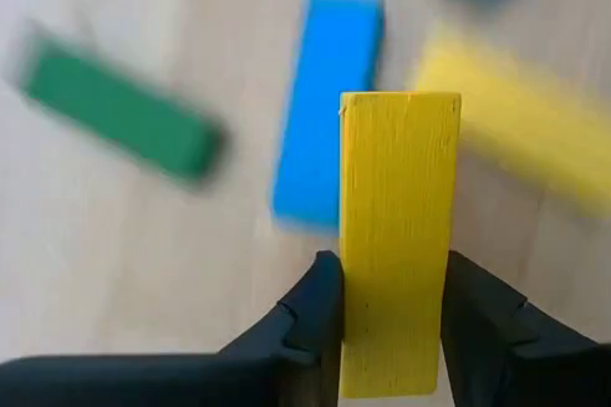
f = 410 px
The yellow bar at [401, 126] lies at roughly 8.6 cm from the camera.
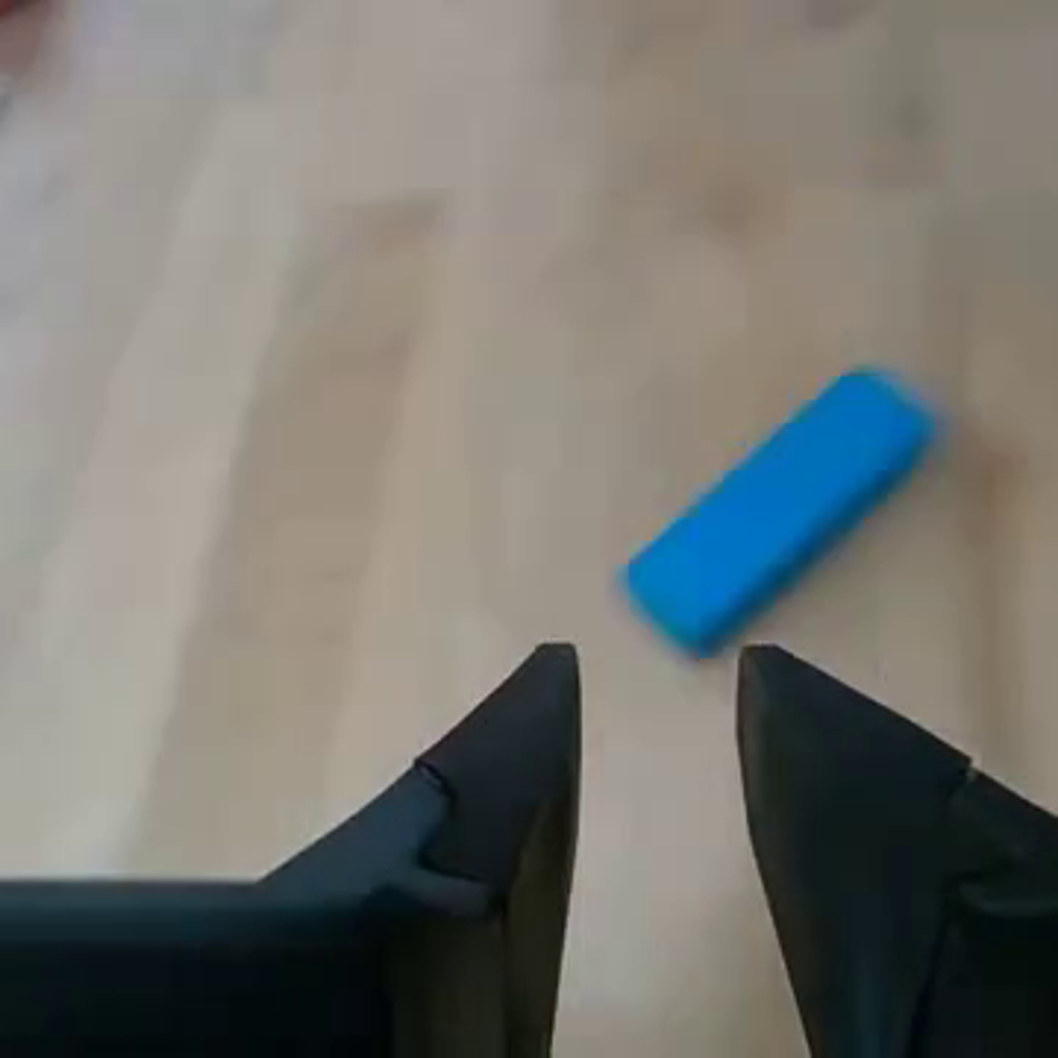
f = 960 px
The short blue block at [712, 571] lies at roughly 20.8 cm from the camera.
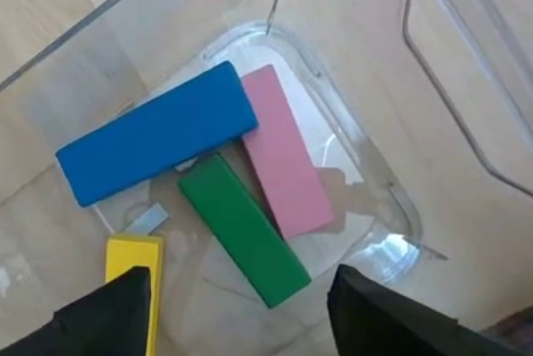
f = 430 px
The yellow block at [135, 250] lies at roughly 20.4 cm from the camera.
